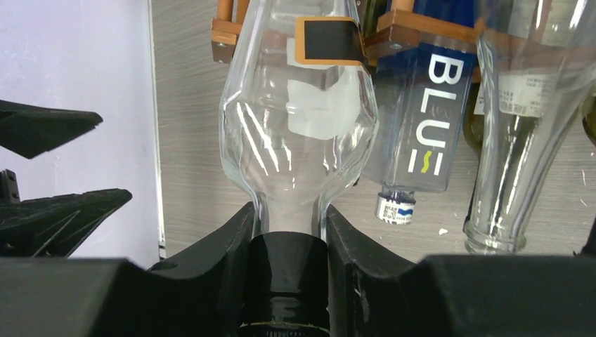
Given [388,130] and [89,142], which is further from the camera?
[89,142]

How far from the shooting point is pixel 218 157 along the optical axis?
1.955 feet

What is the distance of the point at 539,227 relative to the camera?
34.1 centimetres

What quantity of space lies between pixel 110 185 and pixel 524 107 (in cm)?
75.9

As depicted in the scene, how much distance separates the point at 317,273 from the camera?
0.341ft

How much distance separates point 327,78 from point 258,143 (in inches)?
1.47

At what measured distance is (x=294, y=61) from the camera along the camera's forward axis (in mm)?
122

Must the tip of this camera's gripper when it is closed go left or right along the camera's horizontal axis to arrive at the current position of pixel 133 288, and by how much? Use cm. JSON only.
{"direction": "left", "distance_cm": 1.9}

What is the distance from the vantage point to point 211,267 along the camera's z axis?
0.071m

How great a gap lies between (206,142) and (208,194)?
4.22 inches

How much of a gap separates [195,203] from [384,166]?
49.0cm

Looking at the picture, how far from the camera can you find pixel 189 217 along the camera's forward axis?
2.154ft

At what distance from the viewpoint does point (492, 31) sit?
15.7 centimetres

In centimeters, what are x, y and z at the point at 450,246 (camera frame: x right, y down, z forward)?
(20.2, 9.7, 39.1)

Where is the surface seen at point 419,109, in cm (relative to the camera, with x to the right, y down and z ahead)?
(9.8, -4.8, 23.5)

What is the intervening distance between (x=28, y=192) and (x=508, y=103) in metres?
0.732

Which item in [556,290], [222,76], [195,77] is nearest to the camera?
[556,290]

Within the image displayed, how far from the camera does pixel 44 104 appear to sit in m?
0.573

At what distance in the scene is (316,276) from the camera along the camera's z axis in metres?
0.103

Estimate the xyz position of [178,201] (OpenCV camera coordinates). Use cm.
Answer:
(-25.8, 6.6, 67.3)

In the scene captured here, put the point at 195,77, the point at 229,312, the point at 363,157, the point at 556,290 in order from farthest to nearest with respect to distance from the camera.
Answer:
the point at 195,77
the point at 363,157
the point at 229,312
the point at 556,290

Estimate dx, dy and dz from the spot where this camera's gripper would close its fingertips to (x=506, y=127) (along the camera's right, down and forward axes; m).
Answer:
(0.120, -0.043, 0.017)

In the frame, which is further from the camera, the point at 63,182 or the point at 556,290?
the point at 63,182

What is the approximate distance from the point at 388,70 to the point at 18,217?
0.295 m

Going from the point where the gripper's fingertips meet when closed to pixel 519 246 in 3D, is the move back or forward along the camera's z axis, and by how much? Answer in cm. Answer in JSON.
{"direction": "forward", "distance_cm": 2.8}

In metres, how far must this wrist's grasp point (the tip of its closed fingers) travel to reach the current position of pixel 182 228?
0.588

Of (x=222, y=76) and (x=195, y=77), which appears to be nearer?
(x=222, y=76)
